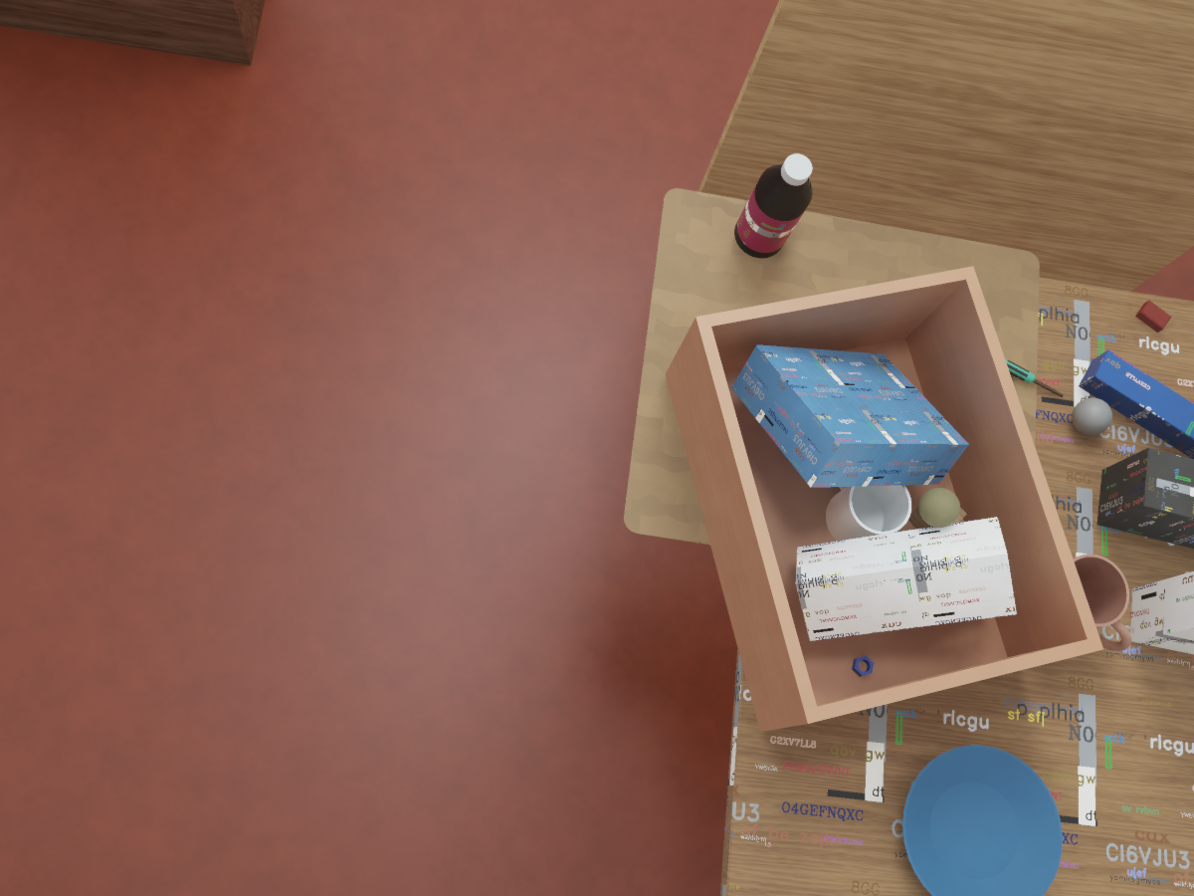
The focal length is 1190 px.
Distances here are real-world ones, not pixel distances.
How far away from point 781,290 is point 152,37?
59.76 inches

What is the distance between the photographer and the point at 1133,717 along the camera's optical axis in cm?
128.6

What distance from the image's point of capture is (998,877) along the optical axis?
47.88 inches

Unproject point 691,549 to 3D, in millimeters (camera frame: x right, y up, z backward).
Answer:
(173, -185, -2177)

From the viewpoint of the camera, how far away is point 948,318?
126.3cm

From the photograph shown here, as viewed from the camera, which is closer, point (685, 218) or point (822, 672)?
point (822, 672)

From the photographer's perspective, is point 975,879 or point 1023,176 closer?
point 975,879

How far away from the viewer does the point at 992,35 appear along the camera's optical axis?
1.481 metres

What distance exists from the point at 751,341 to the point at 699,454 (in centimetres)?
13.0

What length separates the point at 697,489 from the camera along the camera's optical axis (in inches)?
50.58

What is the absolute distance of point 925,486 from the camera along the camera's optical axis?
4.346ft

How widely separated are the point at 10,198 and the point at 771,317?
65.20 inches

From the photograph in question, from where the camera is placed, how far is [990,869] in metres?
1.219

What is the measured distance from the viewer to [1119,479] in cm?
131.5

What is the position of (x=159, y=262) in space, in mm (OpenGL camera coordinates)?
(-812, 345, -2201)

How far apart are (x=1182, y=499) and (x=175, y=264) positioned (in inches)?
68.47

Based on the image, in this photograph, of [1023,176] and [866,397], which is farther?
[1023,176]
